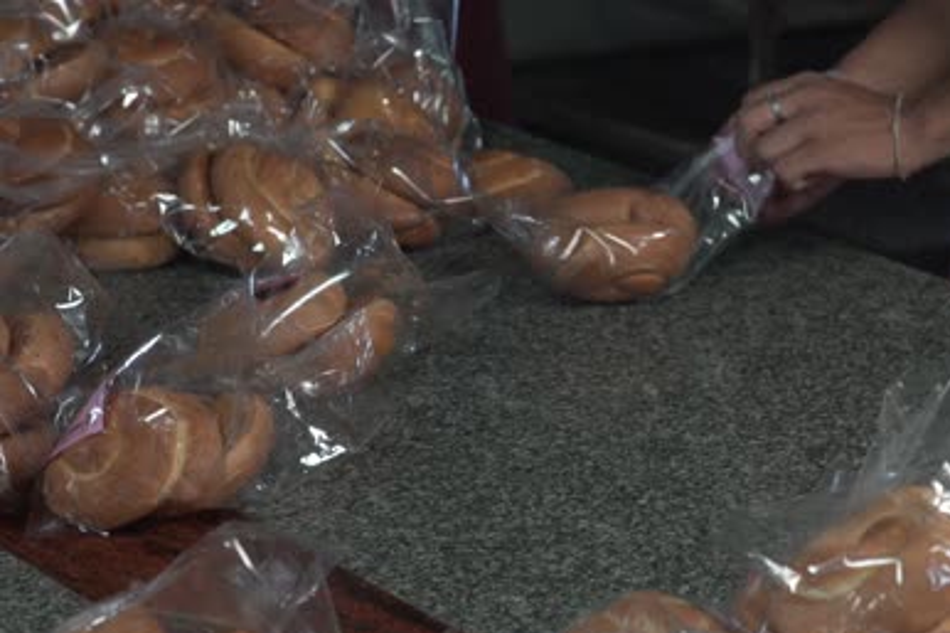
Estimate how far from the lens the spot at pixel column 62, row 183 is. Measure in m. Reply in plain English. In this image, the depth of the spot at pixel column 62, row 183 is roughly 2.20 m.
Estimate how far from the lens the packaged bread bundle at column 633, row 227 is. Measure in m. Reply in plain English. In this image, the depth of the packaged bread bundle at column 633, row 227 is roughly 2.19 m.
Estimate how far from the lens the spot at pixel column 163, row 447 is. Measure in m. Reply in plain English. In this image, the depth of the spot at pixel column 163, row 447 is roughly 1.88 m.
